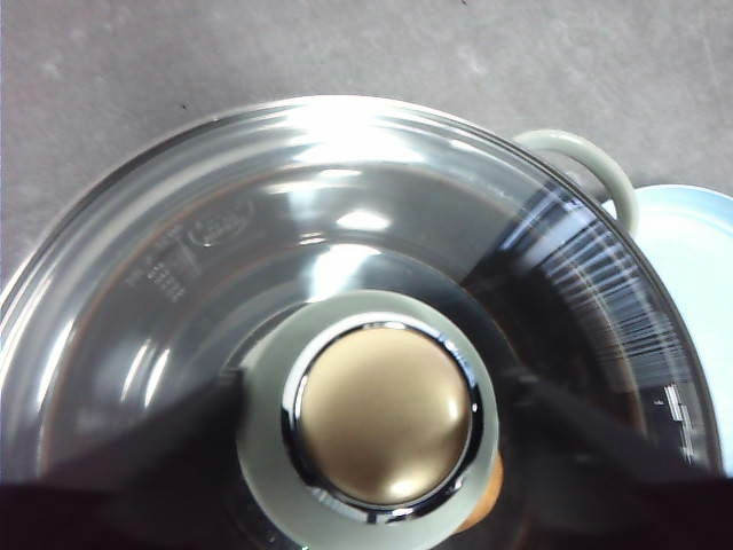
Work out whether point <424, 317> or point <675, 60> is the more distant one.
point <675, 60>
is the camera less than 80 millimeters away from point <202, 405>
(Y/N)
N.
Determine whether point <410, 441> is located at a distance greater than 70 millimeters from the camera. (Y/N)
Y.
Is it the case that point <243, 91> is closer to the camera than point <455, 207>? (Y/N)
N.
